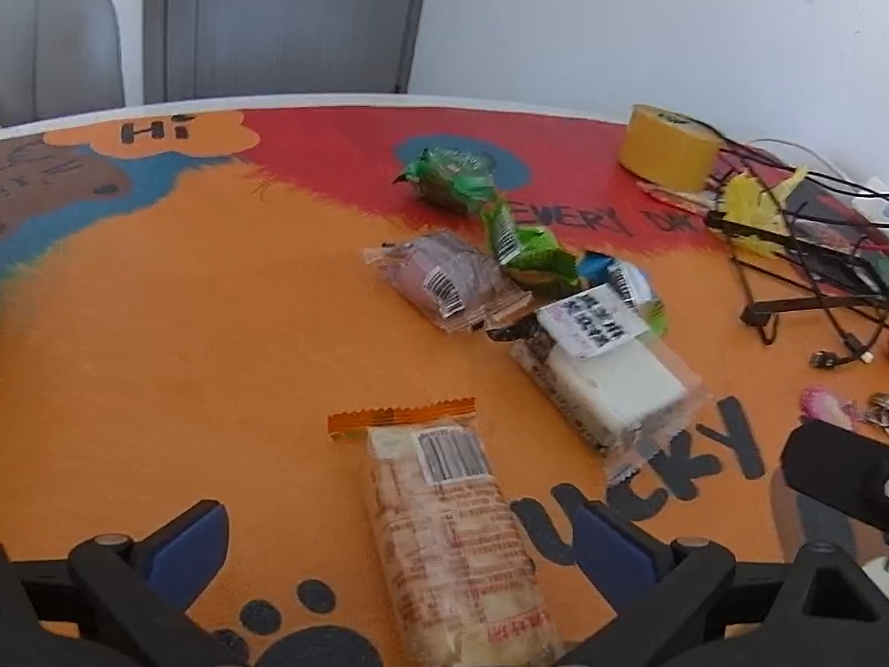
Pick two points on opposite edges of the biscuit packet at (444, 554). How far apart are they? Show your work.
Physical size: about 4.1 cm
Endpoints: (384, 576), (521, 528)
Apparent size = sqrt((521 - 384)^2 + (576 - 528)^2) = 145 px
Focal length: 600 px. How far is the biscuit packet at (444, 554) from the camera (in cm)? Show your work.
Depth = focal length * physical size / apparent size = 600 * 4.1 / 145 = 17.0 cm
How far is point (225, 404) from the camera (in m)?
0.209
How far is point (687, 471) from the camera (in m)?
0.218
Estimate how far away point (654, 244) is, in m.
0.354
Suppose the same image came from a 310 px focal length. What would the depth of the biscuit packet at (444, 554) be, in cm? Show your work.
Depth = focal length * physical size / apparent size = 310 * 4.1 / 145 = 8.8 cm
